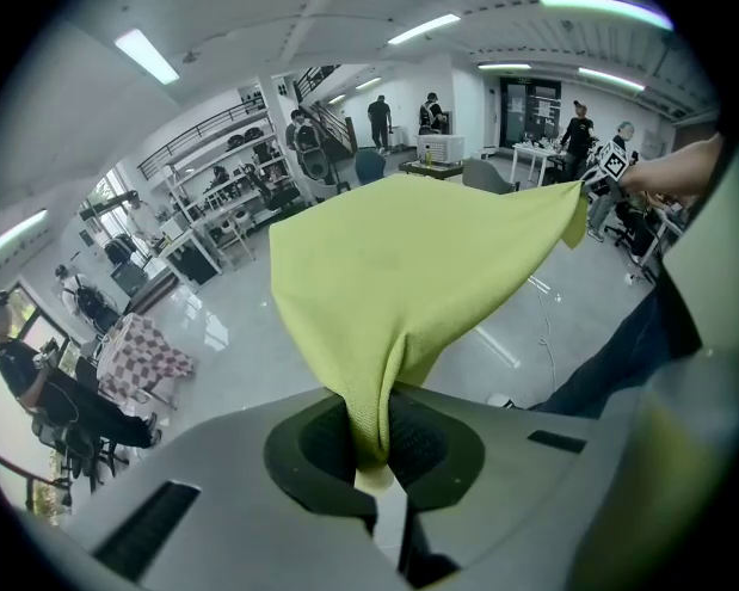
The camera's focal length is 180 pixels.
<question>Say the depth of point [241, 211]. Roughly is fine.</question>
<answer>about 3.50 metres</answer>
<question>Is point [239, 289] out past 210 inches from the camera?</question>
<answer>no</answer>
